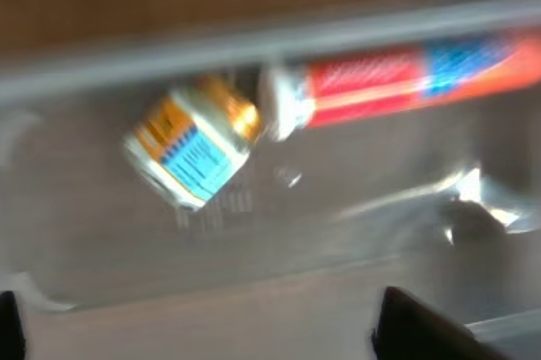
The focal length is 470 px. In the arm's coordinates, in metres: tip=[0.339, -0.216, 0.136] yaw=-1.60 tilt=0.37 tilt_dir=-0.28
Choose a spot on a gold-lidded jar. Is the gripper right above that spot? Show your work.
Gold-lidded jar: at (192, 141)
Where the gripper would land: (177, 192)
Offset right in the picture ≈ 0.006 m
Offset up in the picture ≈ 0.025 m
Picture right, in the arm's axes = (cos(yaw), sin(yaw)) = (cos(-1.60), sin(-1.60)) = (-0.029, -1.000)
Picture up, in the arm's axes = (-sin(yaw), cos(yaw)) = (1.000, -0.029)
Move = offset right × picture right + offset up × picture up = 0.006 × (-0.029, -1.000) + 0.025 × (1.000, -0.029) = (0.025, -0.007) m
Goal = tip + move = (0.339, -0.216) + (0.025, -0.007) = (0.364, -0.223) m
Distance to move = √(0.025² + (-0.007)²) = 0.026 m
Lined up (within 0.02 m)? 0.026 ≥ 0.02, so no
